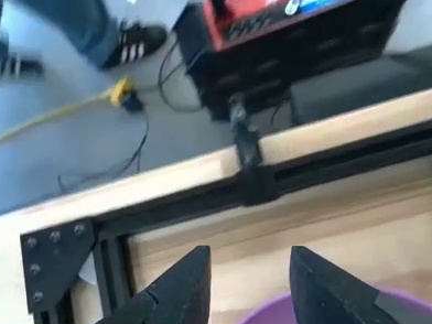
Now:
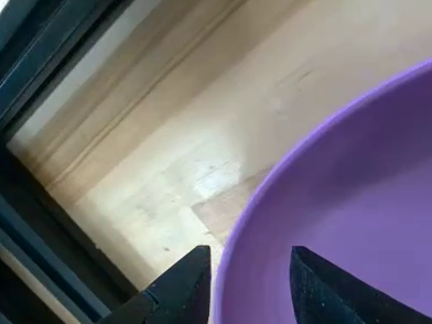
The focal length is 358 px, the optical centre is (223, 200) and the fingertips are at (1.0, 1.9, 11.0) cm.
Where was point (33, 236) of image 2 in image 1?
[120, 291]
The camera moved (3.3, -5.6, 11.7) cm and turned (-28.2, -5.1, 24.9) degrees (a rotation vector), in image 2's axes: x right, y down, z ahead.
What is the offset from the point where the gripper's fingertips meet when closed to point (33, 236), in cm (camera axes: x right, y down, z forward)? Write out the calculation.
Match in image 1: (120, 291)
Lens distortion: small
With the camera's turn undone = (120, 291) rotated by (28.2, 5.1, -24.9) degrees = (164, 144)
Parallax in x = 164 − 33 = 131 px
Pixels from centre = 164 − 223 = -59 px
Depth = (focal length × move right − pixels from centre × move ahead) / parallax = (358 × 3.3 − (-59) × 11.7) / 131 = (1181.4 − (-690.3)) / 131 = 1871.7 / 131 = 14.3 cm
Right of the camera = (x − centre x) × depth / focal length = (33 − 223) × 14.3 / 358 = -7.6 cm
Down from the camera = (y − centre y) × depth / focal length = (236 − 200) × 14.3 / 358 = 1.4 cm
From the fingertips = (right, down, depth) − fingertips = (-7.6, 1.4, 14.3) − (1.0, 1.9, 11.0) = (-8.6, -0.5, 3.3) cm
Between the fingers? no
